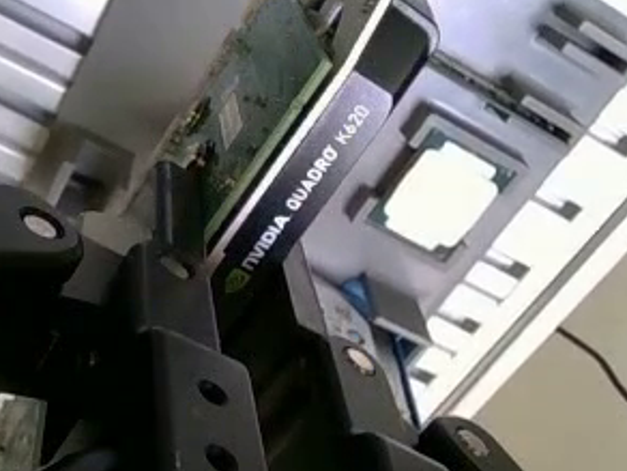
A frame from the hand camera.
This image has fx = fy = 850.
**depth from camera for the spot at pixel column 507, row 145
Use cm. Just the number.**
40.8

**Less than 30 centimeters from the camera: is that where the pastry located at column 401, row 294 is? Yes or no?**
not in view

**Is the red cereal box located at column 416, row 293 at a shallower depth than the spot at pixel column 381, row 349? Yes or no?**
not in the image

